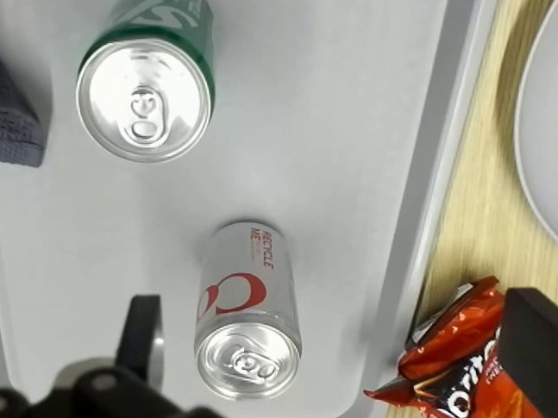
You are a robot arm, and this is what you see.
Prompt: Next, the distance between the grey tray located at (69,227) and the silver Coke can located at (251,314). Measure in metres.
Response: 0.151 metres

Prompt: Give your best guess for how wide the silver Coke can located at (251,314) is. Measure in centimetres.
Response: 5.2 centimetres

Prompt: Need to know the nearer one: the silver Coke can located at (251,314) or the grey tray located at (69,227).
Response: the silver Coke can

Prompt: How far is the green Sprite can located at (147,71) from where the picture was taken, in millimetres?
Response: 244 millimetres

